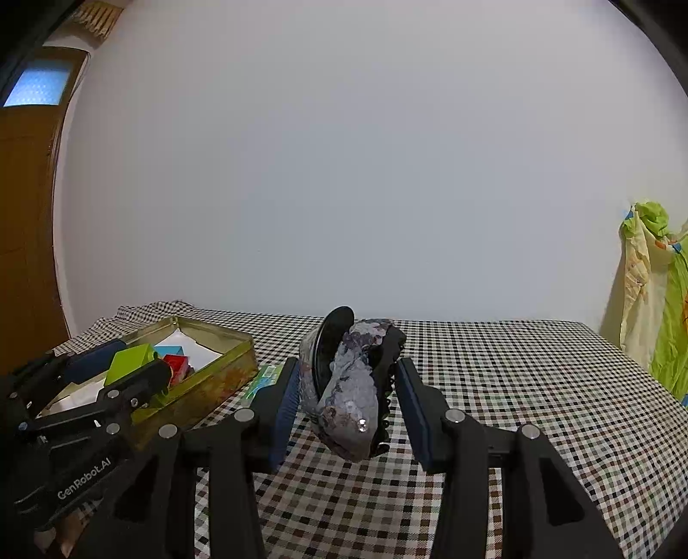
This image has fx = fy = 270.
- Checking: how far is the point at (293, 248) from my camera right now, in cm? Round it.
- 51 centimetres.
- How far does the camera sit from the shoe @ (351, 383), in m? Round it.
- 0.10 metres.
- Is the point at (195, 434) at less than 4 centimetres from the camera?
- No.
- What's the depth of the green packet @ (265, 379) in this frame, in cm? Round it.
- 33 centimetres.
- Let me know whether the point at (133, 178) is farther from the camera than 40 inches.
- No.
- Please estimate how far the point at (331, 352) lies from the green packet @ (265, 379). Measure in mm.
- 248 millimetres.
